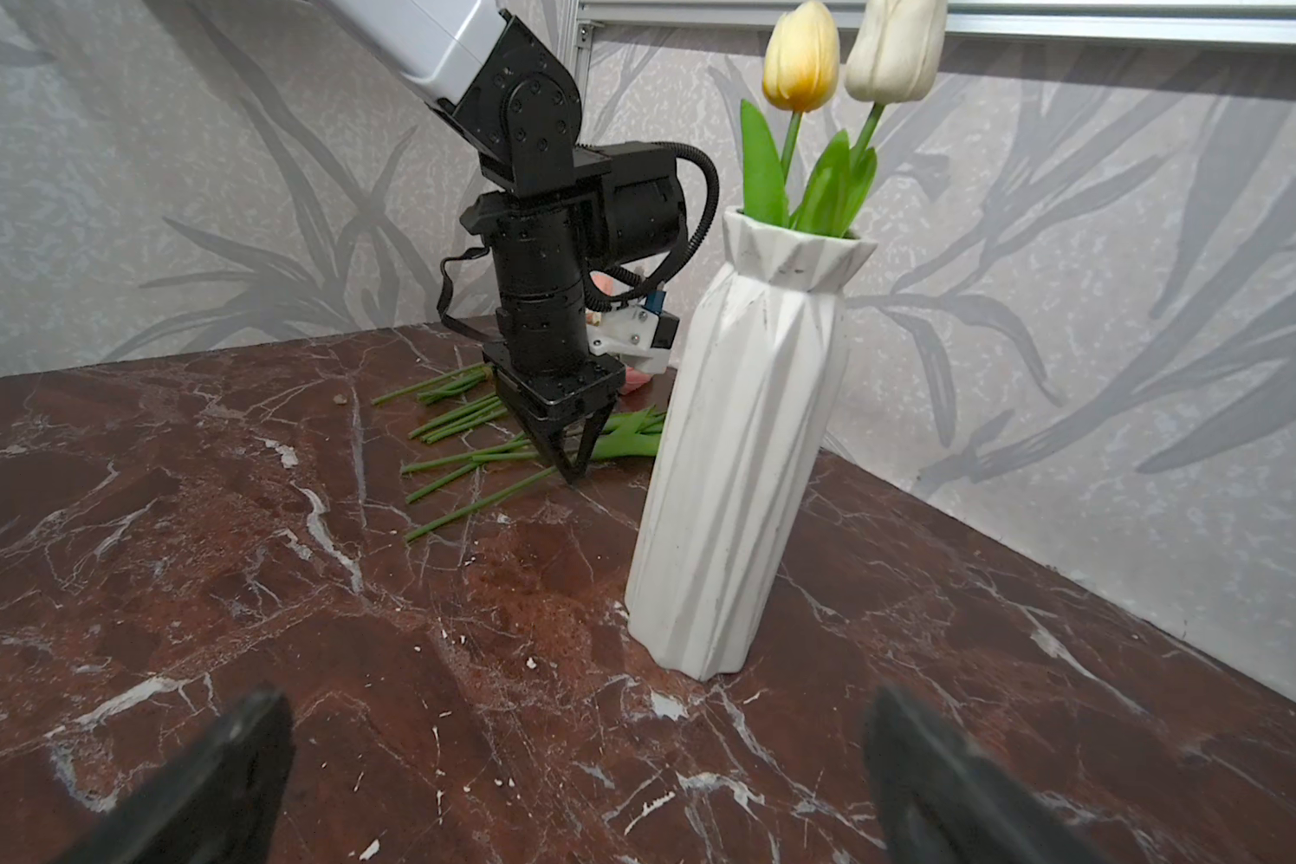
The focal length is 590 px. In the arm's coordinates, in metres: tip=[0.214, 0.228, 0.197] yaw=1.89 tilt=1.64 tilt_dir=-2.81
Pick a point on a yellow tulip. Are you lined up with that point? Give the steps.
Yellow tulip: pixel (803, 51)
Going straight down, the gripper lands: below the image
Gap right in the image: about 0.095 m
Gap up in the image: about 0.237 m
Image right, in the arm's axes = (cos(yaw), sin(yaw)) = (cos(1.89), sin(1.89)) = (-0.314, 0.949)
Image up, in the arm's axes = (-sin(yaw), cos(yaw)) = (-0.949, -0.314)
Move = gap right * image right + gap up * image up = 0.095 * (-0.314, 0.949) + 0.237 * (-0.949, -0.314) = (-0.255, 0.016) m
New position = tip + move = (0.214, 0.228) + (-0.255, 0.016) = (-0.041, 0.244) m
Length of the move = sqrt((-0.255)^2 + 0.016^2) = 0.256 m
Lined up (within 0.02 m)? 0.256 >= 0.02, so no
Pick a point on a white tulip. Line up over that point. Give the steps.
White tulip: pixel (901, 36)
Going straight down, the gripper lands: below the image
Gap right in the image: about 0.112 m
Gap up in the image: about 0.184 m
Image right, in the arm's axes = (cos(yaw), sin(yaw)) = (cos(1.89), sin(1.89)) = (-0.314, 0.949)
Image up, in the arm's axes = (-sin(yaw), cos(yaw)) = (-0.949, -0.314)
Move = gap right * image right + gap up * image up = 0.112 * (-0.314, 0.949) + 0.184 * (-0.949, -0.314) = (-0.210, 0.049) m
New position = tip + move = (0.214, 0.228) + (-0.210, 0.049) = (0.004, 0.277) m
Length of the move = sqrt((-0.210)^2 + 0.049^2) = 0.216 m
Already lined up (within 0.02 m)? 0.216 >= 0.02, so no
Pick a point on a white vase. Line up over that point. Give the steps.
White vase: pixel (762, 365)
Going straight down, the gripper lands: below the image
Gap right in the image: about 0.094 m
Gap up in the image: about 0.190 m
Image right, in the arm's axes = (cos(yaw), sin(yaw)) = (cos(1.89), sin(1.89)) = (-0.314, 0.949)
Image up, in the arm's axes = (-sin(yaw), cos(yaw)) = (-0.949, -0.314)
Move = gap right * image right + gap up * image up = 0.094 * (-0.314, 0.949) + 0.190 * (-0.949, -0.314) = (-0.210, 0.030) m
New position = tip + move = (0.214, 0.228) + (-0.210, 0.030) = (0.004, 0.258) m
Length of the move = sqrt((-0.210)^2 + 0.030^2) = 0.212 m
Already lined up (within 0.02 m)? 0.212 >= 0.02, so no
